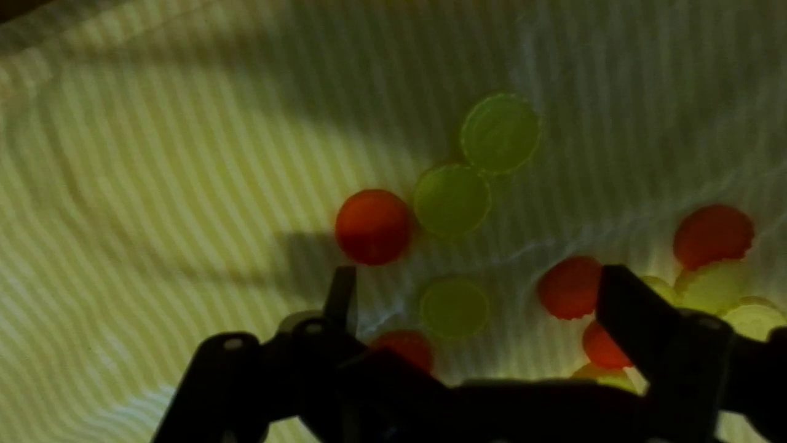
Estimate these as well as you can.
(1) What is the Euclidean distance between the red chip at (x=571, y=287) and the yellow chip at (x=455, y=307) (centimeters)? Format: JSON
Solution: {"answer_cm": 5.2}
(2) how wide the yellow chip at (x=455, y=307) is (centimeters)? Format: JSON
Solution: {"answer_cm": 3.1}
